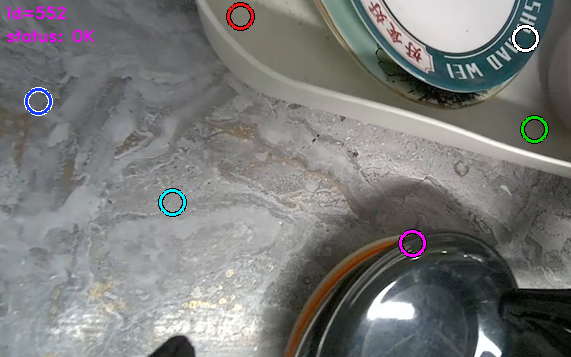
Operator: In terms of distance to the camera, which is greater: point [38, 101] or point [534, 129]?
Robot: Point [534, 129]
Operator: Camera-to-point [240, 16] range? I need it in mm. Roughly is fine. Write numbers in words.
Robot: One hundred ninety-four millimetres
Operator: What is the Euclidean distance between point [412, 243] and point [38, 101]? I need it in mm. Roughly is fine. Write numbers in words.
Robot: One hundred ninety-four millimetres
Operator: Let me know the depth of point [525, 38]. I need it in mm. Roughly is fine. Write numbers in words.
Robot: Two hundred nine millimetres
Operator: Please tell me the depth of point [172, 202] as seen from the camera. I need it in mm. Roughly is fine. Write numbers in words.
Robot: One hundred ninety-eight millimetres
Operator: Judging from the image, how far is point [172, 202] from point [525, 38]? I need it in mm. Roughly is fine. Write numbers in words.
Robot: Two hundred forty-eight millimetres
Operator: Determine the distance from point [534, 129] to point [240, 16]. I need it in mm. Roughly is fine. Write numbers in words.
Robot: Two hundred thirty-nine millimetres
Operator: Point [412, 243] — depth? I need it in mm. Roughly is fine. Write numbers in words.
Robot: One hundred eighty-seven millimetres
